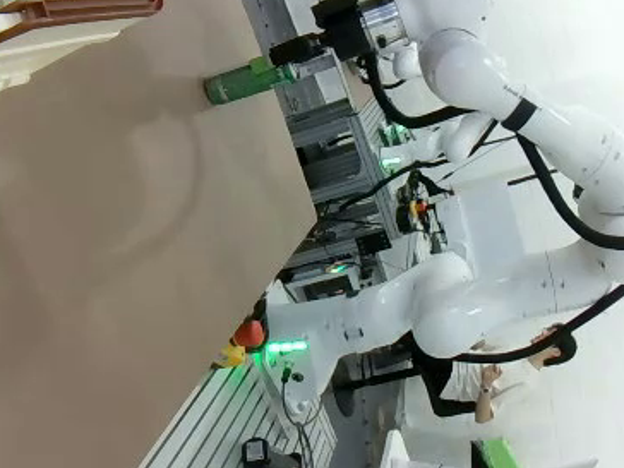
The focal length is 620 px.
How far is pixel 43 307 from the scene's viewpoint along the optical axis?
511 millimetres

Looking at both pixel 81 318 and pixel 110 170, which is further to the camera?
pixel 110 170

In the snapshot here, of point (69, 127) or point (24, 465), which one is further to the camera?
point (69, 127)

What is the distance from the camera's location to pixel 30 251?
510 mm

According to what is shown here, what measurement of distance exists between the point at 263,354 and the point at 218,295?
27.1 cm

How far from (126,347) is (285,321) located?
0.51 metres

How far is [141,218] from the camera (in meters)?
0.72

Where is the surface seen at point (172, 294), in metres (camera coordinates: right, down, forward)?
(-0.173, 0.074, 0.753)

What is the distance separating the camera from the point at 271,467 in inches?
40.33

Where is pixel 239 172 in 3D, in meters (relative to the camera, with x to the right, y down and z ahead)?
(-0.129, -0.111, 1.098)

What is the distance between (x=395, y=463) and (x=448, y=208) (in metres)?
1.70

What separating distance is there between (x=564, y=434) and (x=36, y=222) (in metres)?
3.59

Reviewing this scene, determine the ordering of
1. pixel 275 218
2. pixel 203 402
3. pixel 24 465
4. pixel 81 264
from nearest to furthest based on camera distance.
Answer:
pixel 24 465 < pixel 81 264 < pixel 203 402 < pixel 275 218

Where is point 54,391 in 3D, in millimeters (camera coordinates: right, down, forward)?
(-222, 135, 493)

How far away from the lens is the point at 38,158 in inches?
21.75

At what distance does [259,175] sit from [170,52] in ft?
1.18

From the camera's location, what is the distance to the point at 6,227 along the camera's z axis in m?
0.48

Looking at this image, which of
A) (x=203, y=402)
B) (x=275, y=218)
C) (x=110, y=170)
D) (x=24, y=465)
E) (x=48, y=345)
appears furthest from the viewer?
(x=275, y=218)

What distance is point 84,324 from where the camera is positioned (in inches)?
22.15

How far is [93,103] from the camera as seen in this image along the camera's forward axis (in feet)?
2.19

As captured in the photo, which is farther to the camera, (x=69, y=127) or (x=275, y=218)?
(x=275, y=218)

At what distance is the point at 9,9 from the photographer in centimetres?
26.9

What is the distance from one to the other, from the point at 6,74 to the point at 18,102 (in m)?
0.19
